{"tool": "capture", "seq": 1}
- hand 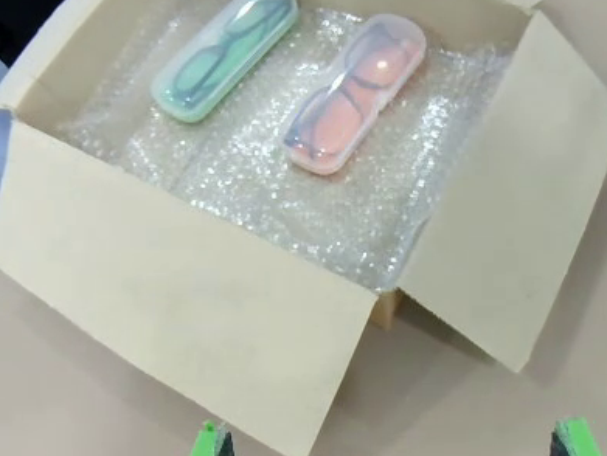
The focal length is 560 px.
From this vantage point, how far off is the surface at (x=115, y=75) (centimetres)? 51.8
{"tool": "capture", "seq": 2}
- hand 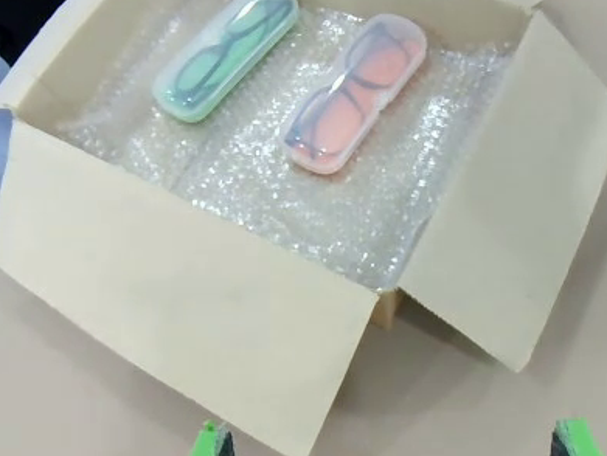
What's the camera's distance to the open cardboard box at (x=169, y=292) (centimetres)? 37.8
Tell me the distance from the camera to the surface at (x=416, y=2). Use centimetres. 45.2
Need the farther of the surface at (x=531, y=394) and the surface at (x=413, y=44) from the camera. surface at (x=413, y=44)
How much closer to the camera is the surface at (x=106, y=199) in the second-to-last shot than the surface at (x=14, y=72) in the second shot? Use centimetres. 8.8
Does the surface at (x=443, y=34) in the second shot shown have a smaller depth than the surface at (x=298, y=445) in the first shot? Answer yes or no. no
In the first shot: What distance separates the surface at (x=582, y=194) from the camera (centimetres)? 38.1
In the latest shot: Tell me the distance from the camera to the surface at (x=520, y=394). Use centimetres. 38.1
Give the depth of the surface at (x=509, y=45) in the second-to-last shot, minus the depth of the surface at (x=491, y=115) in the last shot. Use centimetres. 7.7
